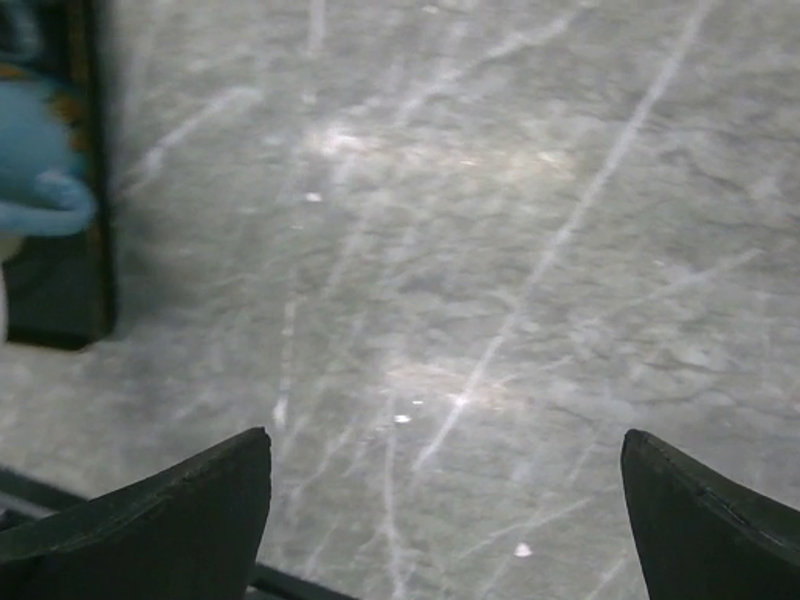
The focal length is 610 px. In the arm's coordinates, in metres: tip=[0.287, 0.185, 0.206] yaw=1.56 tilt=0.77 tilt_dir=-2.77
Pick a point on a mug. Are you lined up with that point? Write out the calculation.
Mug: pixel (24, 162)
Going straight down, the gripper lands at: (585, 344)
Gap right in the image ≈ -0.323 m
Gap up in the image ≈ 0.104 m
Image right, in the arm's axes = (cos(yaw), sin(yaw)) = (cos(1.56), sin(1.56)) = (0.011, 1.000)
Image up, in the arm's axes = (-sin(yaw), cos(yaw)) = (-1.000, 0.011)
Move = gap right · image right + gap up · image up = -0.323 · (0.011, 1.000) + 0.104 · (-1.000, 0.011) = (-0.108, -0.322) m
New position = tip + move = (0.287, 0.185) + (-0.108, -0.322) = (0.179, -0.137) m
Length of the move = √((-0.108)² + (-0.322)²) = 0.340 m
Lined up (within 0.02 m)? 0.340 ≥ 0.02, so no
